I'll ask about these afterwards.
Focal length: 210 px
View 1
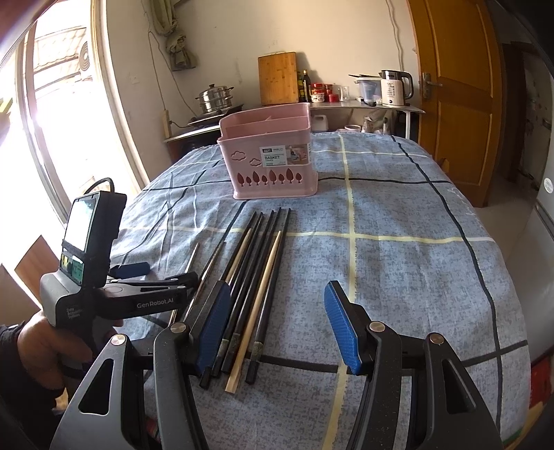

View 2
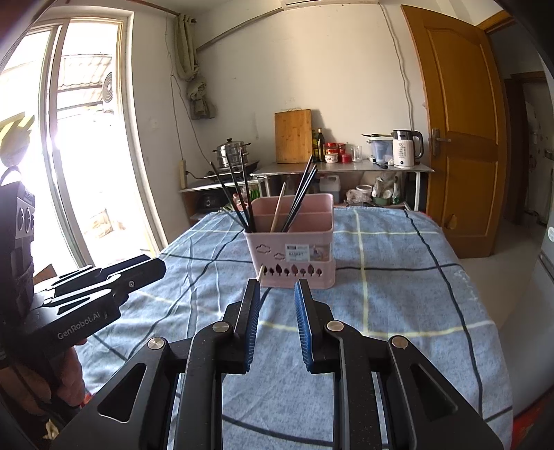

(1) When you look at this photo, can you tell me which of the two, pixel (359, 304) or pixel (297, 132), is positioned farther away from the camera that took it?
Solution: Pixel (297, 132)
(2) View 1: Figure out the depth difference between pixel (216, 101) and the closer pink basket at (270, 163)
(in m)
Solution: Approx. 0.996 meters
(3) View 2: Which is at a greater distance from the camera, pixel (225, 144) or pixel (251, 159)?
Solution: Pixel (251, 159)
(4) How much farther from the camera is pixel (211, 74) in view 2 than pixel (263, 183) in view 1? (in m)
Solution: 1.195 meters
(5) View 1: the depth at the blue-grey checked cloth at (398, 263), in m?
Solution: Approx. 0.204 meters
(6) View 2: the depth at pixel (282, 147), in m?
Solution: Approx. 1.660 meters
